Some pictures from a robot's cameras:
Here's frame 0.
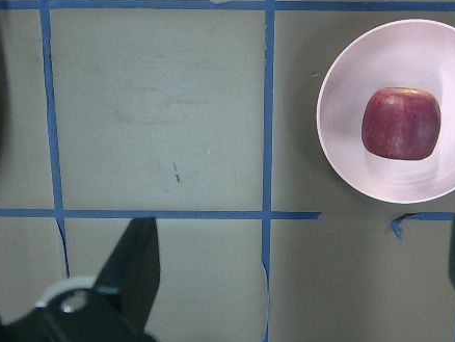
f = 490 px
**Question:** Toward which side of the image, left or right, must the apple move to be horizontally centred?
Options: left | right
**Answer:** left

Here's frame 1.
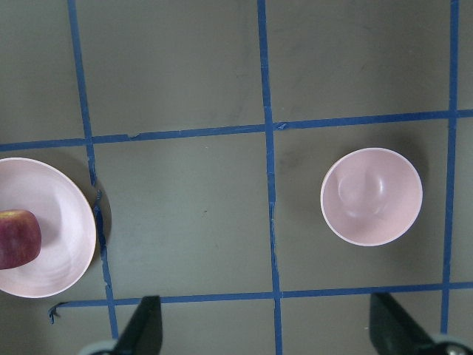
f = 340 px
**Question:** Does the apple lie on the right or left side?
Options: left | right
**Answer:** left

